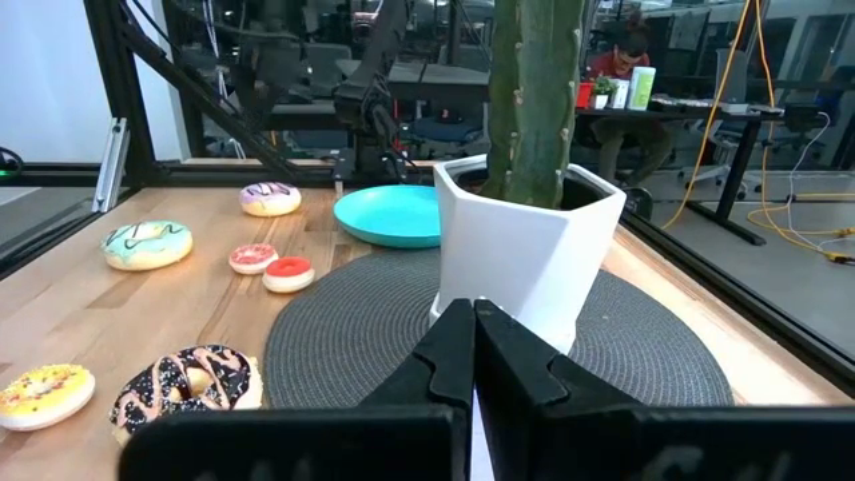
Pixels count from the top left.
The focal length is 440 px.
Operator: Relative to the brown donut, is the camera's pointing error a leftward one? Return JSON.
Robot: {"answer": "no"}
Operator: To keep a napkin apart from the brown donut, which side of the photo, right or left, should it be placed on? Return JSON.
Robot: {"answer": "right"}
